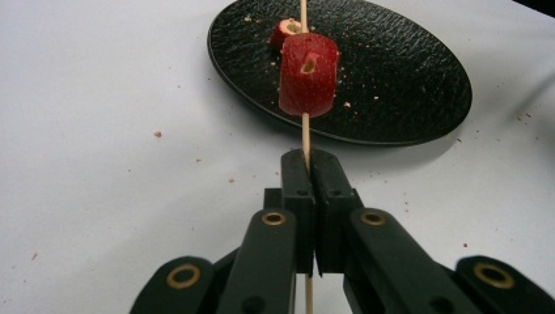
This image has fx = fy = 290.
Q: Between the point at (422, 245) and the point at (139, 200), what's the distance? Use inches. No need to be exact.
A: Roughly 6 in in a straight line.
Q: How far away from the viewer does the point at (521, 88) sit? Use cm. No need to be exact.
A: That's 27 cm.
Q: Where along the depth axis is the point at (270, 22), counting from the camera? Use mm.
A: Estimated at 253 mm.
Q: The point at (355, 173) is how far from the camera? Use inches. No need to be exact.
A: It's 7 in away.
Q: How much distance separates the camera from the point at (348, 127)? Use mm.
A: About 176 mm.
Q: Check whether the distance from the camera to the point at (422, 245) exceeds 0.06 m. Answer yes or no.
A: yes
